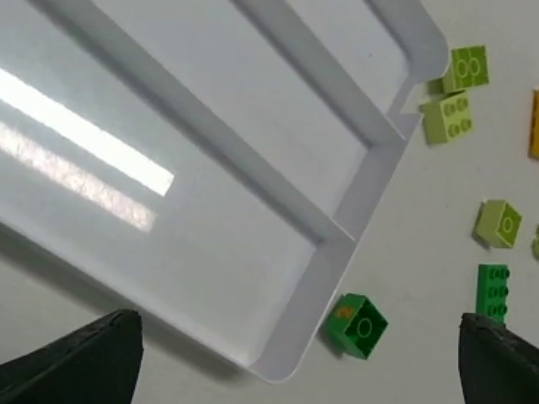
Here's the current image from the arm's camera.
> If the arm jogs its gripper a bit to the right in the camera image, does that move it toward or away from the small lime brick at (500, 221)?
toward
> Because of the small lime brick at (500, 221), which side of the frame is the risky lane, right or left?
right
